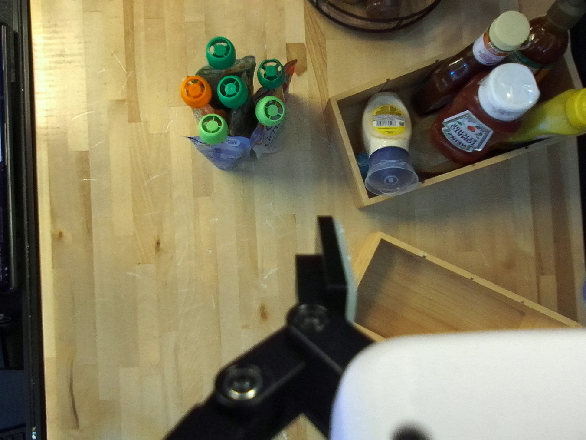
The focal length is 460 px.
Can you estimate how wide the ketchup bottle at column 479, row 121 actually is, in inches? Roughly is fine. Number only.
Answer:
3
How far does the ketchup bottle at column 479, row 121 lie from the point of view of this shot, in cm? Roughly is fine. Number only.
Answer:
49
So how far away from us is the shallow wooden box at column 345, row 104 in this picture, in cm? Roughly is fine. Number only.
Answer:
61
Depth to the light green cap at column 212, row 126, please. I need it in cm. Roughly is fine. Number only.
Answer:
49
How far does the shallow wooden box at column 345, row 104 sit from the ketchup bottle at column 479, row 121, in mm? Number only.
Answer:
178
